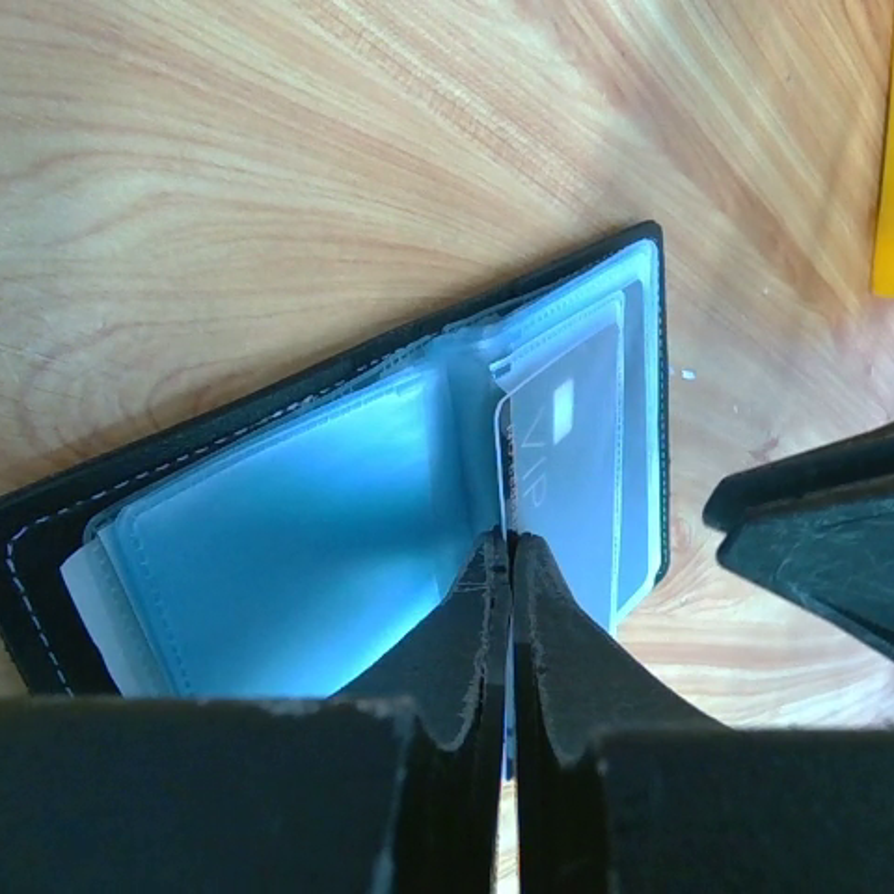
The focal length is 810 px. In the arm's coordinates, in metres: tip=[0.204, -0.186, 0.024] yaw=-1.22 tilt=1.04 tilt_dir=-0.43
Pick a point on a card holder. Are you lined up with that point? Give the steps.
Card holder: pixel (220, 563)
Spot straight below the gripper: (433, 526)
Error right in the image ≈ -0.051 m
Error up in the image ≈ 0.009 m (as if seen from straight overhead; perspective puts the point's pixel below the landing spot)
Image right, in the arm's axes = (cos(yaw), sin(yaw)) = (cos(-1.22), sin(-1.22)) = (0.344, -0.939)
Image up, in the arm's axes = (-sin(yaw), cos(yaw)) = (0.939, 0.344)
Move = error right × image right + error up × image up = -0.051 × (0.344, -0.939) + 0.009 × (0.939, 0.344) = (-0.009, 0.051) m
New position = tip + move = (0.204, -0.186) + (-0.009, 0.051) = (0.195, -0.135) m
Length of the move = √((-0.009)² + 0.051²) = 0.052 m
Lined up (within 0.02 m)? 0.052 ≥ 0.02, so no
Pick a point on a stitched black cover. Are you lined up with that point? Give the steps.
Stitched black cover: pixel (23, 531)
Spot straight below the gripper: (433, 526)
Error right in the image ≈ -0.075 m
Error up in the image ≈ 0.019 m
Image right, in the arm's axes = (cos(yaw), sin(yaw)) = (cos(-1.22), sin(-1.22)) = (0.344, -0.939)
Image up, in the arm's axes = (-sin(yaw), cos(yaw)) = (0.939, 0.344)
Move = error right × image right + error up × image up = -0.075 × (0.344, -0.939) + 0.019 × (0.939, 0.344) = (-0.008, 0.077) m
New position = tip + move = (0.204, -0.186) + (-0.008, 0.077) = (0.196, -0.109) m
Length of the move = √((-0.008)² + 0.077²) = 0.077 m
Lined up (within 0.02 m)? 0.077 ≥ 0.02, so no
